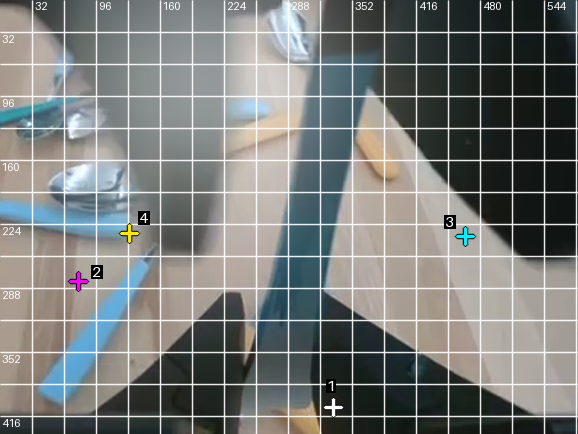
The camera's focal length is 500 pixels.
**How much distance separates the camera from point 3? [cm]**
35.8cm

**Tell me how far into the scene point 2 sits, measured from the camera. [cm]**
26.4cm

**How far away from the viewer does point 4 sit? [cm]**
28.9cm

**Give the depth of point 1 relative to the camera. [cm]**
8.5cm

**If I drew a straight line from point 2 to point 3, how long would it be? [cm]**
25.5cm

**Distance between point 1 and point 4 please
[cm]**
22.9cm

